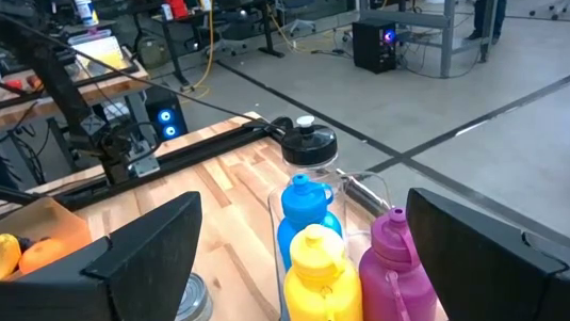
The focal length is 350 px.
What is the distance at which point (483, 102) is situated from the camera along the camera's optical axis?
280.7 centimetres

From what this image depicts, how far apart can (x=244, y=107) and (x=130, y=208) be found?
255.7cm

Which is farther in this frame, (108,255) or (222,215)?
(222,215)

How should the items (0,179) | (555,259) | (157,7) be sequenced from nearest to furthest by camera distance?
(555,259) < (0,179) < (157,7)

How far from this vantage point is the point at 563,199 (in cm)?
179.5

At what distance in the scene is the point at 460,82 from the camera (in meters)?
3.21

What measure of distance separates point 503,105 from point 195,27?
3199 mm

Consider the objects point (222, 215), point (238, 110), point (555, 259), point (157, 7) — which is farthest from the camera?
point (157, 7)

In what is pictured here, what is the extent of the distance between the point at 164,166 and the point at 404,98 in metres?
2.69

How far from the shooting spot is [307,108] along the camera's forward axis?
3.17 meters

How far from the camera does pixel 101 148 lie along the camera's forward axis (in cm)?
69.2

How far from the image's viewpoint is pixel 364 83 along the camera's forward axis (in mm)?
3493

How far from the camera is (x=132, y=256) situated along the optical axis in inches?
2.65

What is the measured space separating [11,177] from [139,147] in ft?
3.98

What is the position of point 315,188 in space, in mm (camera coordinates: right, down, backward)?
(32, 28, -362)

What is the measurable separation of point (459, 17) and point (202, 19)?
8.937 feet

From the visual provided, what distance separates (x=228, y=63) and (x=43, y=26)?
4.22 metres

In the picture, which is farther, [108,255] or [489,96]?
[489,96]

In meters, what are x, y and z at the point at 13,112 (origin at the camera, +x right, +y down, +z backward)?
(-1.114, -0.196, -1.391)

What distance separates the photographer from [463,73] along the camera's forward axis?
11.053ft

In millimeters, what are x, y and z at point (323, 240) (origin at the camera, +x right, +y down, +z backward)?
(32, 66, -292)

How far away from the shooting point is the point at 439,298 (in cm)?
9.3

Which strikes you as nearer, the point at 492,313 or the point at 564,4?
the point at 492,313
